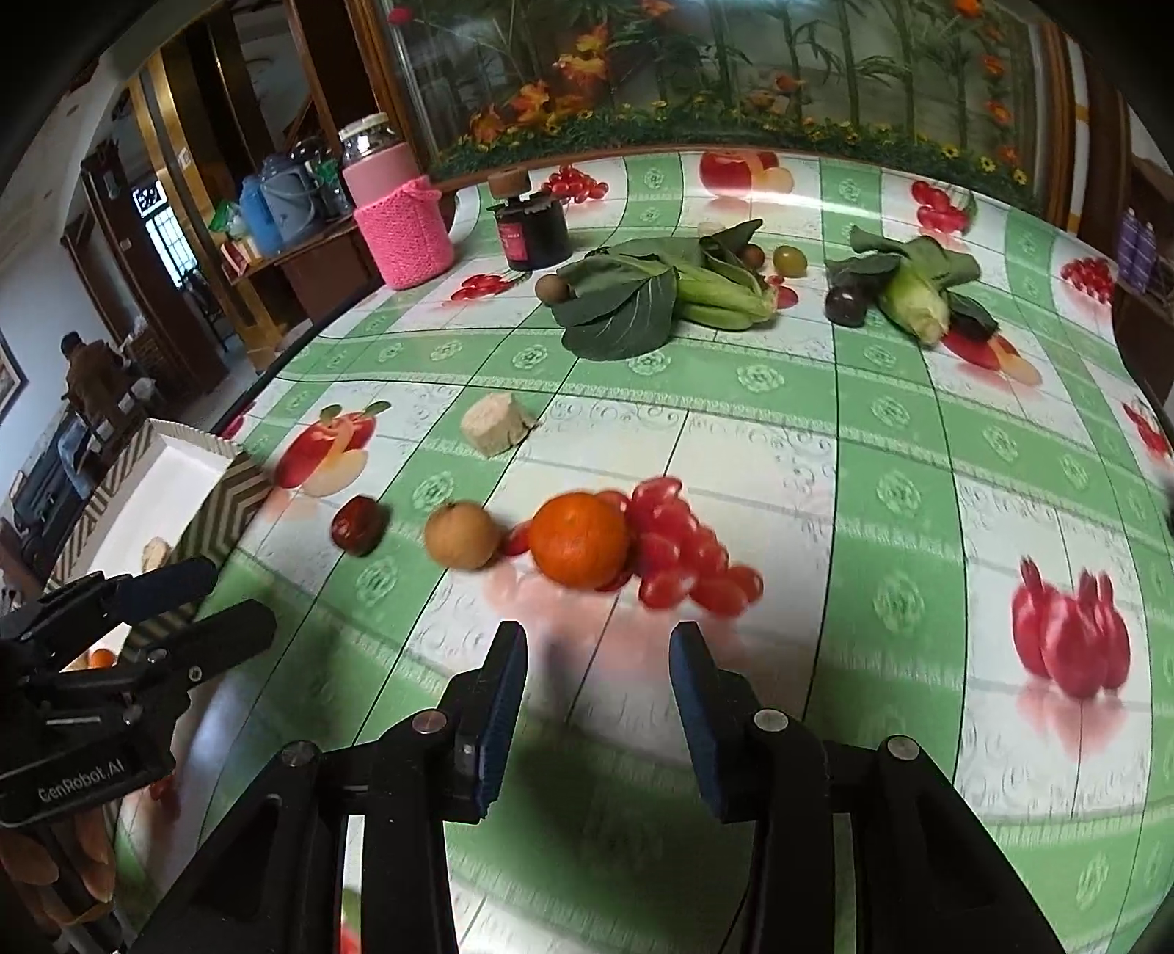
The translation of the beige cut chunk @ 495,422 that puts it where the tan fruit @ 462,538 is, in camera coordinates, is 0 centimetres left, 5 centimetres down and 4 centimetres back.
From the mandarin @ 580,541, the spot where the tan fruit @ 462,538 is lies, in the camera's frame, 4 centimetres left, 0 centimetres up and 1 centimetre forward.
